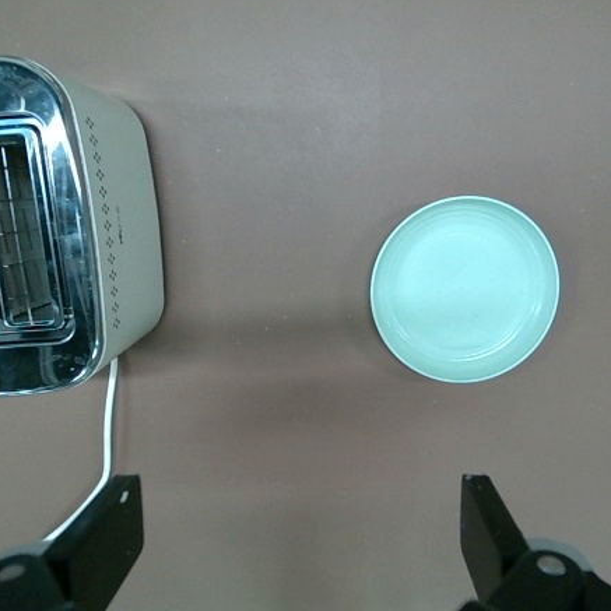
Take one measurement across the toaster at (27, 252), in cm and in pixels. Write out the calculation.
True span ≈ 24.2 cm
Edge pixels: (9, 58), (40, 391)
Apparent span = √((40 - 9)² + (391 - 58)²) = 334 px
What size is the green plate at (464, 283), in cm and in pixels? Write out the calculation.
True span ≈ 19.8 cm
Edge pixels: (371, 289), (558, 289)
Apparent span = 558 - 371 = 187 px
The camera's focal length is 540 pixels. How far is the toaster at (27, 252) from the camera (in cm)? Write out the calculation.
Depth = focal length · true span / apparent span = 540 · 24.2 / 334 = 39.1 cm
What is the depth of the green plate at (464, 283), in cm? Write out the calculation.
Depth = focal length · true span / apparent span = 540 · 19.8 / 187 = 57.2 cm
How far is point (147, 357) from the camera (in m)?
0.59
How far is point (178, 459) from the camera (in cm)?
61.3
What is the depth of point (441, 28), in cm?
54.6
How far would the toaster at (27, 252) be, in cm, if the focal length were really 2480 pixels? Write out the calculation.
Depth = focal length · true span / apparent span = 2480 · 24.2 / 334 = 179.7 cm
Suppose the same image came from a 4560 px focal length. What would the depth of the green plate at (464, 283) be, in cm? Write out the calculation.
Depth = focal length · true span / apparent span = 4560 · 19.8 / 187 = 482.8 cm
